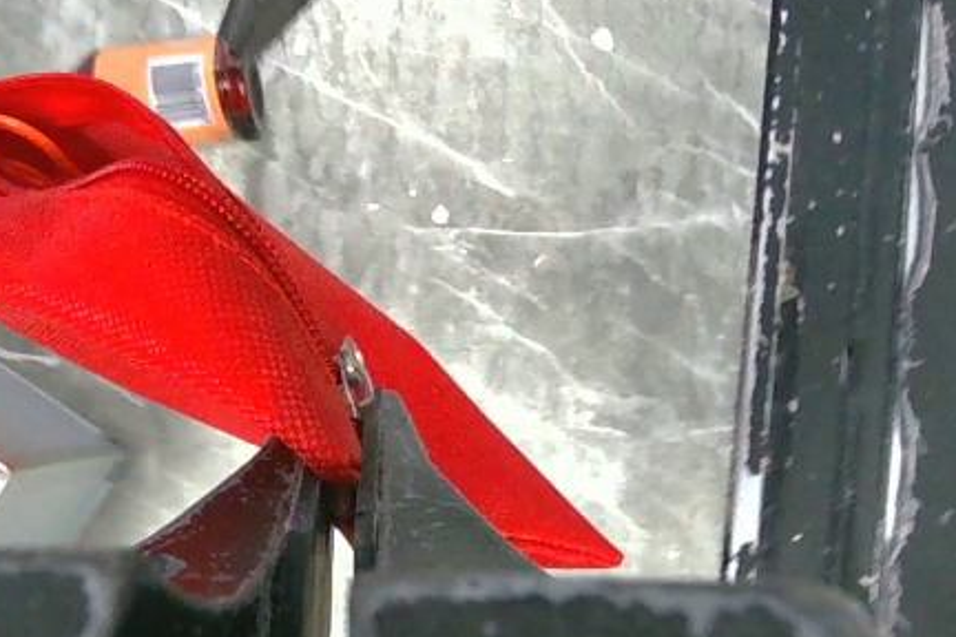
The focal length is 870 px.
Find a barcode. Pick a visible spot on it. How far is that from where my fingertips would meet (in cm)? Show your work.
Where the fingertips would meet: at (401, 418), depth ≈ 14.9 cm
Barcode: at (178, 76), depth ≈ 33.8 cm
Ahead = object depth - fingertip depth = 33.8 - 14.9 = 18.9 cm
Right of the fingertips ≈ -8.6 cm
Down from the fingertips ≈ -11.0 cm
Total distance = √(ahead² + right² + down²) = √(18.9² + (-8.6)² + (-11.0)²) = 23.5 cm
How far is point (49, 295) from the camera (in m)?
0.14
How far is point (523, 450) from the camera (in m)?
0.36
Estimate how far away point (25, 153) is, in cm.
20.3
